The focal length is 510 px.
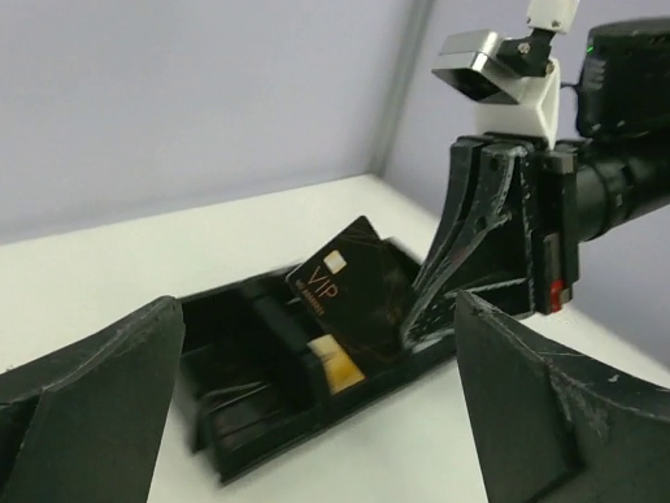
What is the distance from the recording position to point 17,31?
54.5cm

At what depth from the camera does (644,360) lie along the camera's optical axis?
736 mm

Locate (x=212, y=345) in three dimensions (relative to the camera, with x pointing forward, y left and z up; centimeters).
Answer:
(57.1, 13.9, -10.6)

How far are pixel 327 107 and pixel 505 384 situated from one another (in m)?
0.880

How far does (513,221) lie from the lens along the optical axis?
280 millimetres

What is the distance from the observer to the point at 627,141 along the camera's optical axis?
30.1 centimetres

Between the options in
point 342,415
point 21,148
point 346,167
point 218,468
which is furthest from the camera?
point 346,167

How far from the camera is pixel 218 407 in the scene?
49.1cm

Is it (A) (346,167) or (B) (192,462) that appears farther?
(A) (346,167)

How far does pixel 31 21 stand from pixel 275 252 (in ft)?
1.385

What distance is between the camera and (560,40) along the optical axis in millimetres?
793

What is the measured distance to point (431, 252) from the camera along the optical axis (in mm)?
307

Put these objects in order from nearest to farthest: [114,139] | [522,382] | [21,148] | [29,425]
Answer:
[29,425], [522,382], [21,148], [114,139]

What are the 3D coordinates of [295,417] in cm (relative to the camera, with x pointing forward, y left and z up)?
(46.7, 3.7, -15.2)

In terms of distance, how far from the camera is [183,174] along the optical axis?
0.801m

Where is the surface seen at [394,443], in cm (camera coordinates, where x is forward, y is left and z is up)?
(52.1, -6.0, -19.5)

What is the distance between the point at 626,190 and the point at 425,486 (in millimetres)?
333

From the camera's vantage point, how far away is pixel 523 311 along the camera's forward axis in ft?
0.974

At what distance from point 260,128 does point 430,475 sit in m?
0.597

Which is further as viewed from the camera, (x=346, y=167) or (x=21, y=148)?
(x=346, y=167)

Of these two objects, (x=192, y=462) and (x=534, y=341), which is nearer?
(x=534, y=341)

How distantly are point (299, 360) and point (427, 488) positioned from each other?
0.171m

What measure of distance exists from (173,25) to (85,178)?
0.243m
